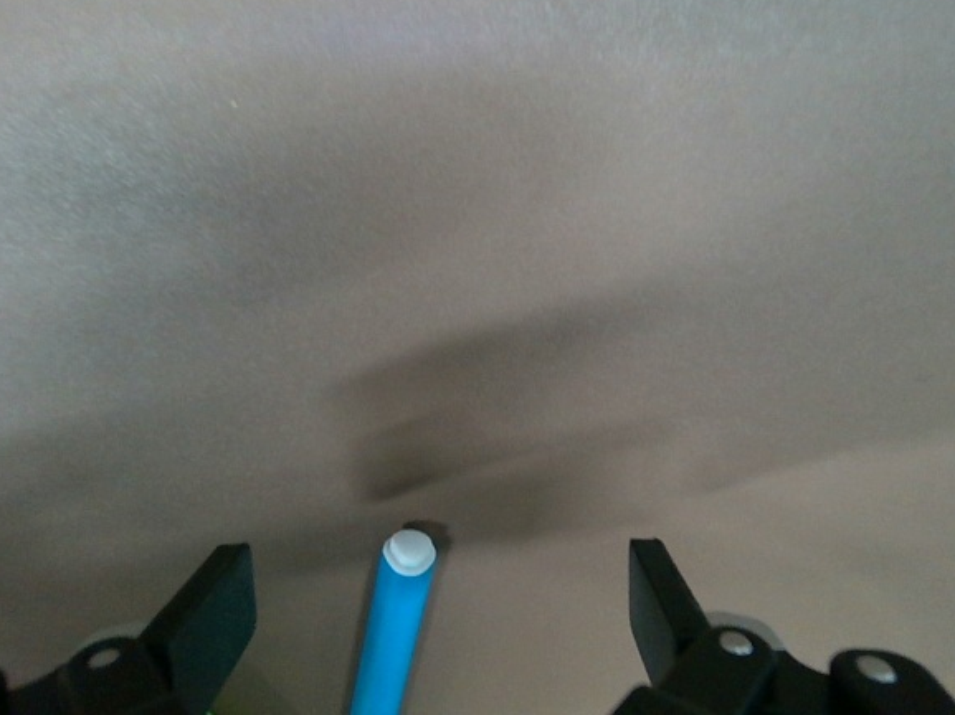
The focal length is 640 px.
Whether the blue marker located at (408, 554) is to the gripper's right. no
